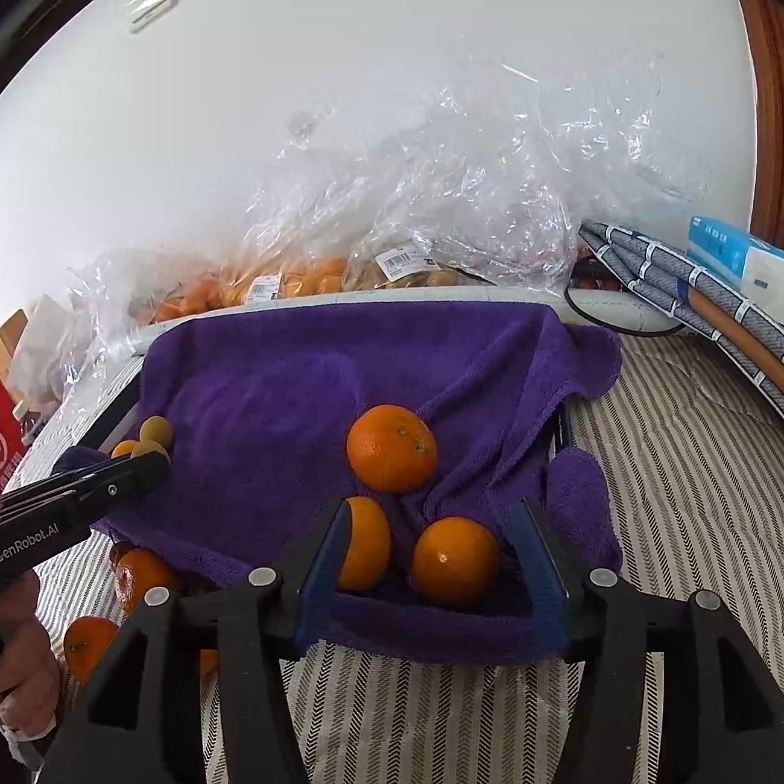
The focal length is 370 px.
Suppose the planner flips the frame vertically. Which side, right or left, holds the purple towel at (262, 395)? left
From the middle of the image, which direction, right or left, should a sideways sweep go so that it meets the purple towel at (262, 395) on its way to the border? left
